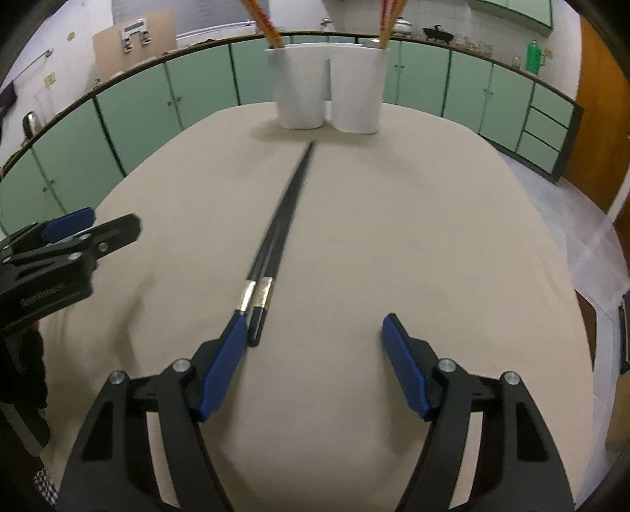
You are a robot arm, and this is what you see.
Prompt: Range to the beige tabletop near (433, 236)?
Response: approximately 16.2 cm

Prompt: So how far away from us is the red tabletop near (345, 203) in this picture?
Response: can't see any red tabletop

Prompt: So how far away from us is the spot at (493, 357) in this picture?
Response: approximately 10.3 cm

Prompt: For this image, determine the depth of the spot at (153, 173).
Response: approximately 26.1 cm

